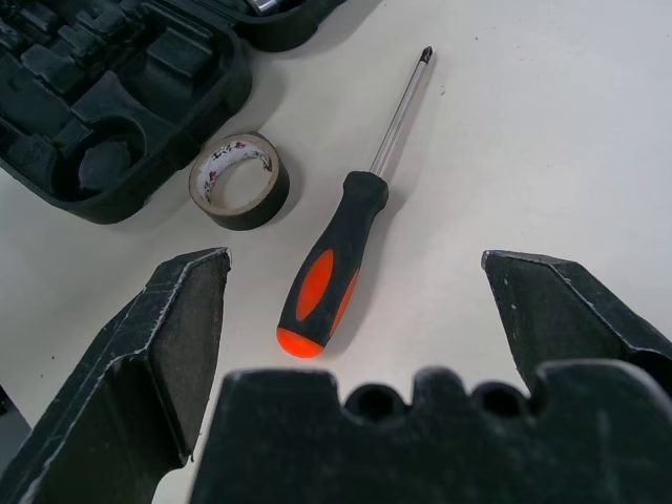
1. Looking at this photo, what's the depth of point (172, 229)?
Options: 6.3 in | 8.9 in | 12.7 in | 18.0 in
8.9 in
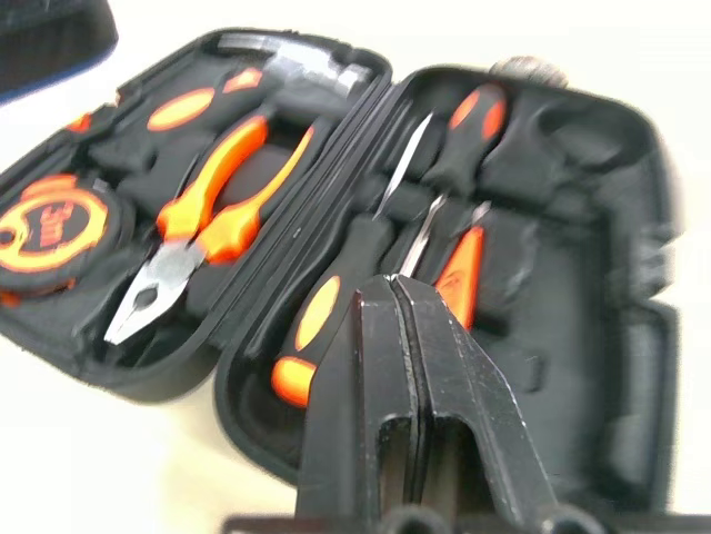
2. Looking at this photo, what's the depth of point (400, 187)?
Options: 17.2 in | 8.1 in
8.1 in
